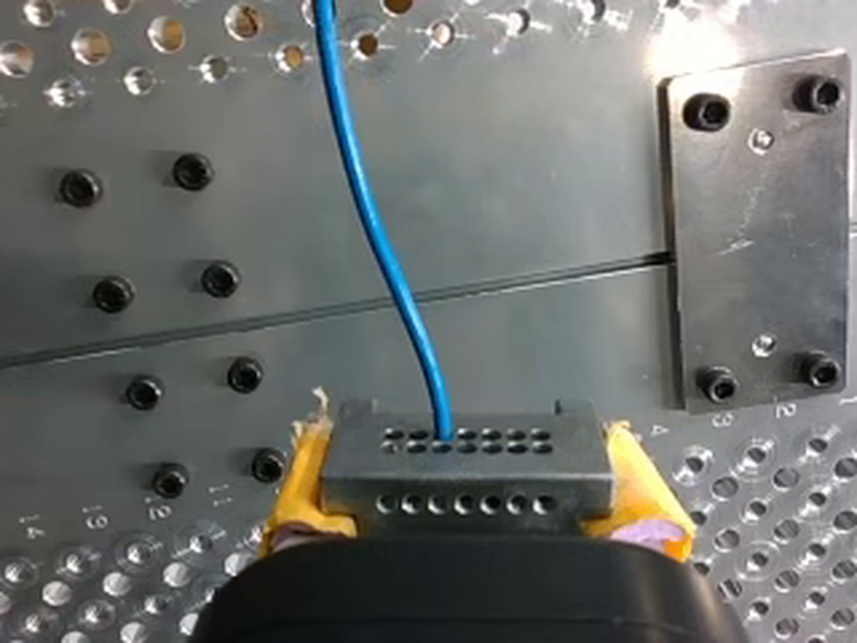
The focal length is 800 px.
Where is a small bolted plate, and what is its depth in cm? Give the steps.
Position in the image: (759, 175)
Endpoints: (753, 66), (778, 400)
Size in pixels = √((778 - 753)² + (400 - 66)²) = 335 px
True size ≈ 9.8 cm
Distance = focal length · true size / size in pixels = 800 · 9.8 / 335 = 23.4 cm
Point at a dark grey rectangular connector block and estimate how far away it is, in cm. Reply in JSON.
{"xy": [515, 478], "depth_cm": 10.8}
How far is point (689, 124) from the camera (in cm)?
21.8
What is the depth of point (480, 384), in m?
0.246
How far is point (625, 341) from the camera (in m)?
0.244
